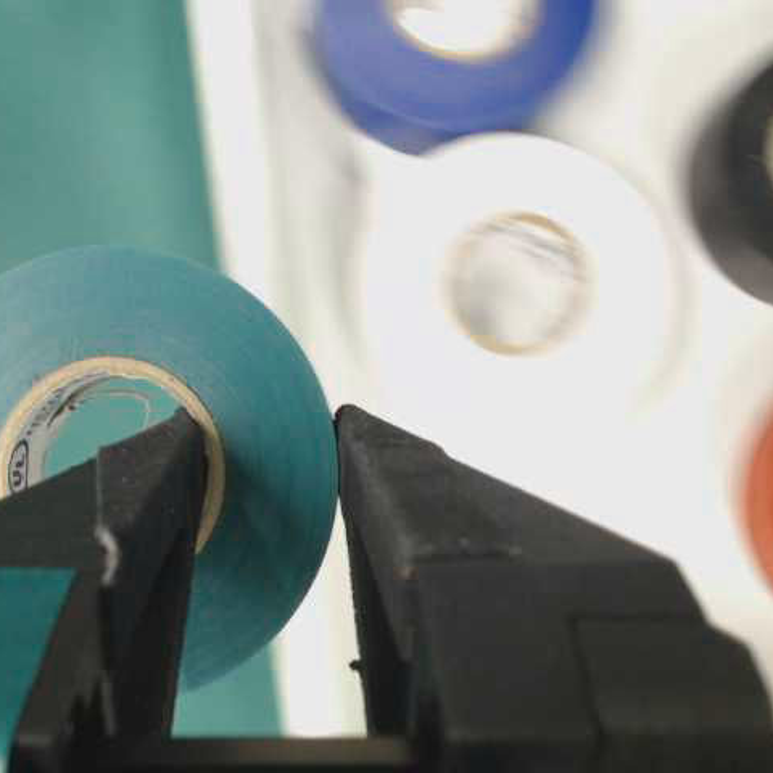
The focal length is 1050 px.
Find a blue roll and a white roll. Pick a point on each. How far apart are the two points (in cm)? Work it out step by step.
Blue roll: at (416, 95), depth ~ 26.2 cm
White roll: at (517, 277), depth ~ 27.0 cm
Offset across the image ~ 5.2 cm
Depth offset = 27.0 - 26.2 = 0.8 cm
Total distance = sqrt(offset across the image**2 + depth offset**2) = sqrt(5.2**2 + 0.8**2) = 5.3 cm
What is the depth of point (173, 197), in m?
0.274
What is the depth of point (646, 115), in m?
0.285
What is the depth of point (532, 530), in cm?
9.8
